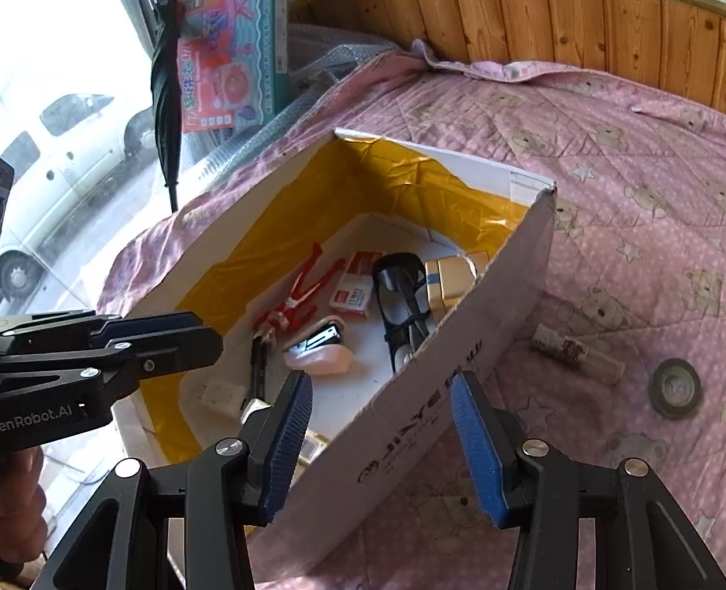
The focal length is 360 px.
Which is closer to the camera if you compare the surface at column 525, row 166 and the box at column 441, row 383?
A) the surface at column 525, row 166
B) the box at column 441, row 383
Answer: B)
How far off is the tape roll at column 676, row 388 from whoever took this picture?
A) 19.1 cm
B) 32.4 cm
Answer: A)
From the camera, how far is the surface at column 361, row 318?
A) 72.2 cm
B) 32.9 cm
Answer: B)
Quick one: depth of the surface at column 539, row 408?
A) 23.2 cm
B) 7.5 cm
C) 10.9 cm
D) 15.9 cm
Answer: A)
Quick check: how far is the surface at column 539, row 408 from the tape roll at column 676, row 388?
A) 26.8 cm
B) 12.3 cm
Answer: B)
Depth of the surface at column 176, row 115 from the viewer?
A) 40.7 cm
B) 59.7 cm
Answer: B)
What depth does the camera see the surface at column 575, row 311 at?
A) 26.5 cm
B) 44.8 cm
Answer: A)
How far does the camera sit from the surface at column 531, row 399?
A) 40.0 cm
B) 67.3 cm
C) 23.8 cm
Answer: C)
